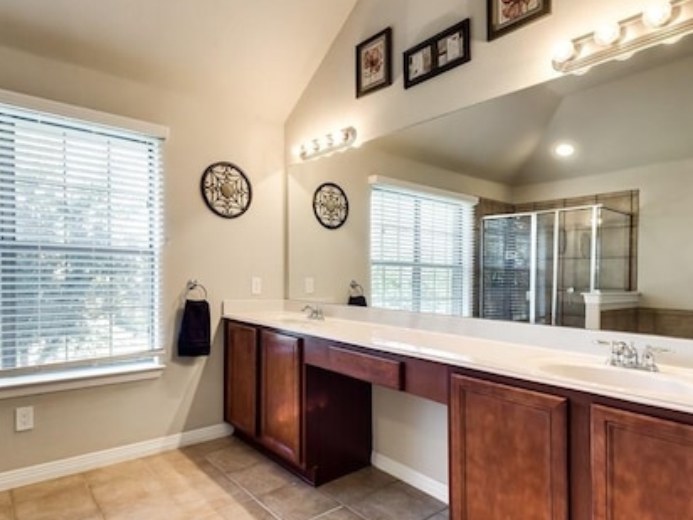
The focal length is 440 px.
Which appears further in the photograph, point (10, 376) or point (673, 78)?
point (10, 376)

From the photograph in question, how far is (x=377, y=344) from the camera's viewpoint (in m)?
1.99

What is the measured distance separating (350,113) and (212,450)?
2327 millimetres

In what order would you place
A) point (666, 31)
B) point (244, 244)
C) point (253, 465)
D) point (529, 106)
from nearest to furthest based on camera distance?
point (666, 31), point (529, 106), point (253, 465), point (244, 244)

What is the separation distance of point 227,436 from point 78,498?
105 cm

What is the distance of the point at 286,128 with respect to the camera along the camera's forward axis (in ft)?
10.9

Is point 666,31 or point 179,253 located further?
point 179,253

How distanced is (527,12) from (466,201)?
805 millimetres

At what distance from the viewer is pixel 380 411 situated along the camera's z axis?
2.62 metres

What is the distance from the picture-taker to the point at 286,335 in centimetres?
247

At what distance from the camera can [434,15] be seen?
2.35 meters

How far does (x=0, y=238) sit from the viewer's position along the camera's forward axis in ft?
7.07

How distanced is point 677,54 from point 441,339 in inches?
53.8

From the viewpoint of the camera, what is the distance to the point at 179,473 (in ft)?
7.87

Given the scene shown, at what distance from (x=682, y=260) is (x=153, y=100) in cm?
277

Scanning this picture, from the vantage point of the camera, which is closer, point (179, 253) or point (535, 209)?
point (535, 209)

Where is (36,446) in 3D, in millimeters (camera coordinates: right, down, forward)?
(-1725, 1035, 2227)

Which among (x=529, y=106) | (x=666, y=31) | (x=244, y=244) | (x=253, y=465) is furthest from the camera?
(x=244, y=244)

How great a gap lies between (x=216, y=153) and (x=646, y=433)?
2.69 metres

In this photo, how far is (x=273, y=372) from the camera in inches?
100

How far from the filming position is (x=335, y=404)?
248 cm

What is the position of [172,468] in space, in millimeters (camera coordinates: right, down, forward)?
(-1034, 1232, 2455)

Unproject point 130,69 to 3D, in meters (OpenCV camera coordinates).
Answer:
(-1.30, -1.13, 2.57)
